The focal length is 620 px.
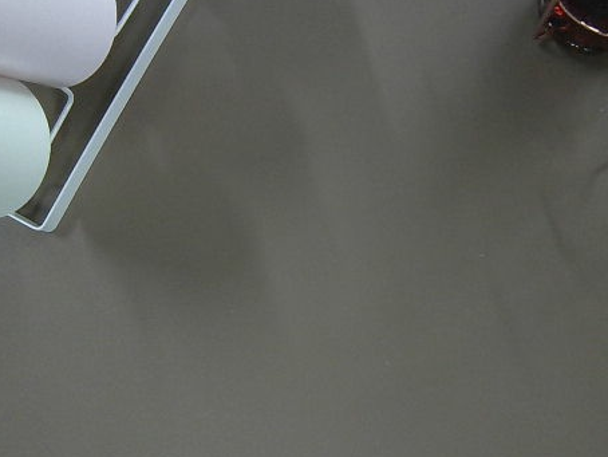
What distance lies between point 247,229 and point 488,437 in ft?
0.635

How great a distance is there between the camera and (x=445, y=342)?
376 mm

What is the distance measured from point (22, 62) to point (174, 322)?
0.578 feet

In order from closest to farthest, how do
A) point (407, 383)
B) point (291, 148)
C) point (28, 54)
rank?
point (28, 54) < point (407, 383) < point (291, 148)

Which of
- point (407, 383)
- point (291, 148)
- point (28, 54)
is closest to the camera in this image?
point (28, 54)

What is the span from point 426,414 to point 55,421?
230 mm

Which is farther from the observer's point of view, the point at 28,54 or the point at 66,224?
the point at 66,224

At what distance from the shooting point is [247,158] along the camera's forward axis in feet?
1.327

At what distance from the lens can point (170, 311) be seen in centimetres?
40.1

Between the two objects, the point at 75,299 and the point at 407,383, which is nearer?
the point at 407,383

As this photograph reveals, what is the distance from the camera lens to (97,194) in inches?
16.38

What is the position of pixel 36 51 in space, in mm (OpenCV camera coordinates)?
(-126, -84, 302)

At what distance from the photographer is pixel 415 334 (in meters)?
0.379

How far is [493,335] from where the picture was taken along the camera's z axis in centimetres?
37.2

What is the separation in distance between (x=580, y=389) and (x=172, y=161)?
29.0cm

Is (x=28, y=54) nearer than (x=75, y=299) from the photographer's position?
Yes

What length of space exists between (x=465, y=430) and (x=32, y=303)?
0.283 meters

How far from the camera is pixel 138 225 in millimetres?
410

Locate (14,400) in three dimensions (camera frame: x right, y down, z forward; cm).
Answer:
(-18.2, 10.8, 41.0)

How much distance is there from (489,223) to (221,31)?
0.215 meters

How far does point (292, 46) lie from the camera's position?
407mm

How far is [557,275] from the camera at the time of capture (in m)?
0.370

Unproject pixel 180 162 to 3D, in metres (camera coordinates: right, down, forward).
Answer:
(-0.080, -0.043, 0.410)
